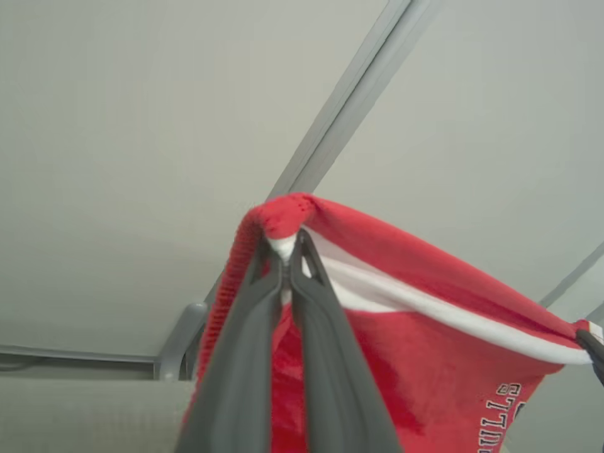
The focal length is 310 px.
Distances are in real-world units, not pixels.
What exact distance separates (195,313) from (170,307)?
0.152 ft

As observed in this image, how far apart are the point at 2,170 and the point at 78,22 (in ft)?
0.670

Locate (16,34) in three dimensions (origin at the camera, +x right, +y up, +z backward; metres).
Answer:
(-0.298, 0.200, -0.292)

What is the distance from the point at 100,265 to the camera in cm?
46.9

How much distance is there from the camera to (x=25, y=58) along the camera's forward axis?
306 millimetres

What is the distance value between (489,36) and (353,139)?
264 mm

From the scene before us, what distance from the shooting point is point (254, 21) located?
0.362 metres

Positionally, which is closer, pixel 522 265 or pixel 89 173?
pixel 89 173

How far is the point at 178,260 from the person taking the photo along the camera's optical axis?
51.3cm

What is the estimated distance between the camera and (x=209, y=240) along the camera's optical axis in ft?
1.682

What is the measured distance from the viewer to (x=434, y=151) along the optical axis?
22.14 inches

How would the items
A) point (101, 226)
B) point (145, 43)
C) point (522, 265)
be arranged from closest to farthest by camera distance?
point (145, 43), point (101, 226), point (522, 265)

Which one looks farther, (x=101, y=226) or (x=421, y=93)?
(x=421, y=93)

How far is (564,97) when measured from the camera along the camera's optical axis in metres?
0.584

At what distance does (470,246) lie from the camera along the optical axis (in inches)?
30.06

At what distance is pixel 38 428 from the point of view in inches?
8.37

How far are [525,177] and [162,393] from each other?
2.561 ft

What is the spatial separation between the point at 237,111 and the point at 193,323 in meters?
0.398

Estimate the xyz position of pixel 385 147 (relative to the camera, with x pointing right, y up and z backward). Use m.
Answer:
(0.142, 0.135, -0.525)

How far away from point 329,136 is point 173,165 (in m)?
0.238

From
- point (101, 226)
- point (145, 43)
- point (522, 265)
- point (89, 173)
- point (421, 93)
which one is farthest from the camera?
point (522, 265)

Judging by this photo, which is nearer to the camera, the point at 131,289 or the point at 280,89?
the point at 280,89

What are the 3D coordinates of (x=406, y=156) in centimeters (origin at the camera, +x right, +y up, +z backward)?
(18.6, 12.5, -54.8)
